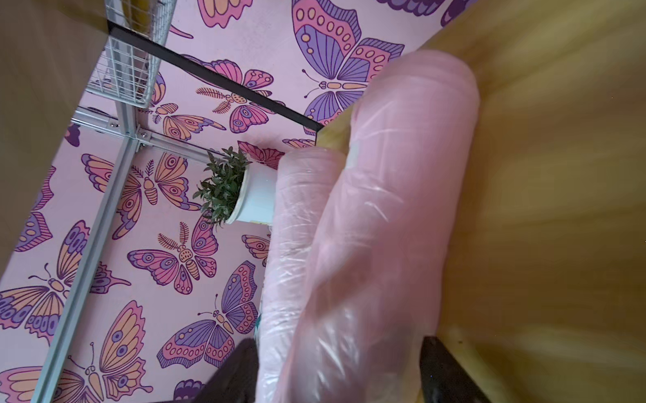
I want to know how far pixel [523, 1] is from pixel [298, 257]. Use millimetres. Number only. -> 145
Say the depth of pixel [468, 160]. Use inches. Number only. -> 4.4
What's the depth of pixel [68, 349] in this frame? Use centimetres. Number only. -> 61.5
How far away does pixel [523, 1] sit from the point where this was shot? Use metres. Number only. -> 0.107
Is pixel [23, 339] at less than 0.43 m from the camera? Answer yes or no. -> No
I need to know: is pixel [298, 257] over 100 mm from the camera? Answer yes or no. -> Yes
